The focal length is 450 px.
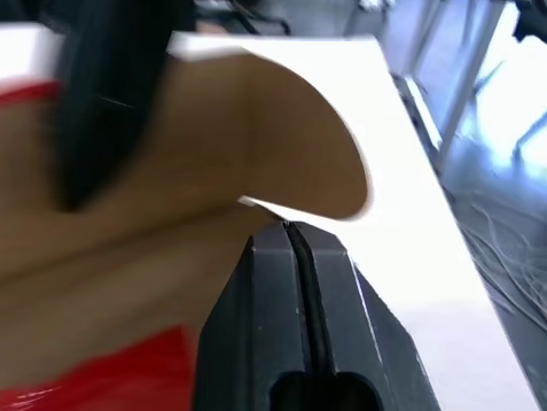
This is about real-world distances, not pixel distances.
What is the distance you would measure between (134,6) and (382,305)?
0.349 ft

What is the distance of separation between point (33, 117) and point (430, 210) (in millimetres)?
289

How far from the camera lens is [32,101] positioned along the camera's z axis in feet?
0.419

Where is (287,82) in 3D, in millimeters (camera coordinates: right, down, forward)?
(5, -47, 171)

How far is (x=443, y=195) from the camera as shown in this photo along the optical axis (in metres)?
0.360

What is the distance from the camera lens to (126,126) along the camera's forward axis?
0.138 meters

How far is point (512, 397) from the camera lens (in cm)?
23.1

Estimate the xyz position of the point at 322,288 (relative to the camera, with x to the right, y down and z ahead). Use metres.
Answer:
(0.008, 0.013, 0.069)

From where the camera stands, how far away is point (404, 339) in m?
0.066

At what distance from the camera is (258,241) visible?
0.264 ft

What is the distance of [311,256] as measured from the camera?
7.7cm

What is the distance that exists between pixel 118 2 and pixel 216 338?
100mm

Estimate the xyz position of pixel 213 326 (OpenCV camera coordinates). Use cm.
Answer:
(-0.9, 1.9, 6.8)

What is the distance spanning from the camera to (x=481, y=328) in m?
0.264

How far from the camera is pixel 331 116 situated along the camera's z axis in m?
0.169

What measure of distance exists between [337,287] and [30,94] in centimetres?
10.9

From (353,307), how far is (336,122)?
0.113m
